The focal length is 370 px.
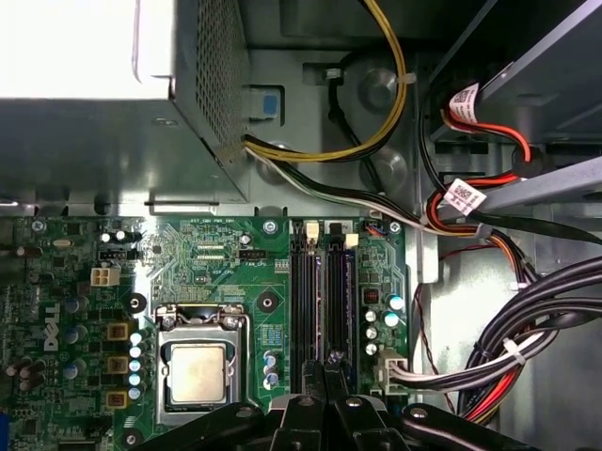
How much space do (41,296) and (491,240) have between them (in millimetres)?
251

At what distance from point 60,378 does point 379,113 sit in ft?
0.80

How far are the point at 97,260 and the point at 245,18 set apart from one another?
6.28 inches

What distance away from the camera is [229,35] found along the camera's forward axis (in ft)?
0.51

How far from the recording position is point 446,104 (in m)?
0.18

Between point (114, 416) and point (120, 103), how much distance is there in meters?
0.19

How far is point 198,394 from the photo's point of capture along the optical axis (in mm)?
203

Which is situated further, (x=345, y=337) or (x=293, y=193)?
(x=293, y=193)

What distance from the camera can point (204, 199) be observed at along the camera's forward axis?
0.21 m

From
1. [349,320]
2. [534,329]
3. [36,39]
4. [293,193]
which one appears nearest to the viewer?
[36,39]

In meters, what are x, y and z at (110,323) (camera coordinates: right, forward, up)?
(-0.104, 0.202, -0.051)

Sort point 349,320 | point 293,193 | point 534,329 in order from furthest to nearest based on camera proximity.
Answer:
point 293,193
point 349,320
point 534,329

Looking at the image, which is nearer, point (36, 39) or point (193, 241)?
point (36, 39)

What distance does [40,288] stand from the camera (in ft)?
0.69

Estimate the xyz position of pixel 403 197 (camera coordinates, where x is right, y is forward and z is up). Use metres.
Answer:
(0.064, 0.230, 0.020)

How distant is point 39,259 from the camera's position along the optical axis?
0.21m

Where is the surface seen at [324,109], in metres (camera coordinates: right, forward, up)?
(0.014, 0.234, 0.076)

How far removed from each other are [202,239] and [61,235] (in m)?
0.08

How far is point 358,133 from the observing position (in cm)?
23.3

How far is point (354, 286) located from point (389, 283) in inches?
1.10

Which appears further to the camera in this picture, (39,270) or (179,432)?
(39,270)

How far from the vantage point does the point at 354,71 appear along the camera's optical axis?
23.6 cm

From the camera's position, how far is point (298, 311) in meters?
0.21
